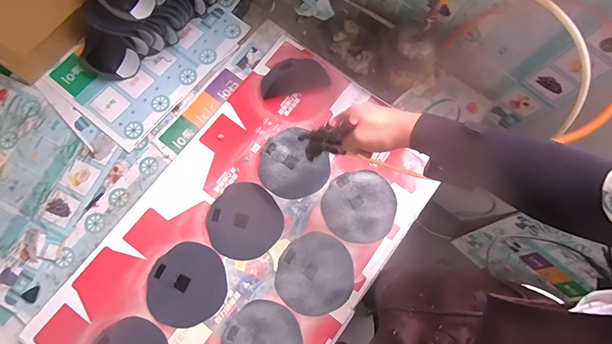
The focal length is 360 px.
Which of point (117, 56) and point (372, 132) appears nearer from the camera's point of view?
point (372, 132)

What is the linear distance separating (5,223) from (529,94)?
3.609ft

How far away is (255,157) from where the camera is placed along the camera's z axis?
74.3 cm

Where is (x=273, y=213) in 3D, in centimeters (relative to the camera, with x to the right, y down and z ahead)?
(-6.6, 8.3, 70.9)

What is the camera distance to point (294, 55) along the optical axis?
0.807 m

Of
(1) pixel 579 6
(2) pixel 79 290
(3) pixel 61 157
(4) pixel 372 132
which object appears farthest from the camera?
(3) pixel 61 157

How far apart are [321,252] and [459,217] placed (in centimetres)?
108.5

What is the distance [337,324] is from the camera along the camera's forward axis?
2.172 feet

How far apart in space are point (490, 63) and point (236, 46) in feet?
1.815

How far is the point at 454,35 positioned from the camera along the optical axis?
739 millimetres

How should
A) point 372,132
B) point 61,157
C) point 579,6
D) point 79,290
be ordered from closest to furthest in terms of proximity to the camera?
point 372,132 → point 579,6 → point 79,290 → point 61,157

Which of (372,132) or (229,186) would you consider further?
(229,186)

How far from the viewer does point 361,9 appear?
0.808m

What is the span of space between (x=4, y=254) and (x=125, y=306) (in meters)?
0.271

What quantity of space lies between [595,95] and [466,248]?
93.3 cm

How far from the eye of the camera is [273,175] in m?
0.737

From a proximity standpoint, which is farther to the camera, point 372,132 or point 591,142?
point 591,142

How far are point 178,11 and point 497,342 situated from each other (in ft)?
2.658

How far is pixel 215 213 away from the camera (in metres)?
0.708

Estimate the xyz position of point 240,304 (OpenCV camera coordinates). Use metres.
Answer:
(-0.123, 0.250, 0.668)

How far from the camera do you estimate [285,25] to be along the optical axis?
835 mm

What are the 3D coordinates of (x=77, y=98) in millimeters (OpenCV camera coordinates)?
(-502, -162, 782)

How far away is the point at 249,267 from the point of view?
687 millimetres
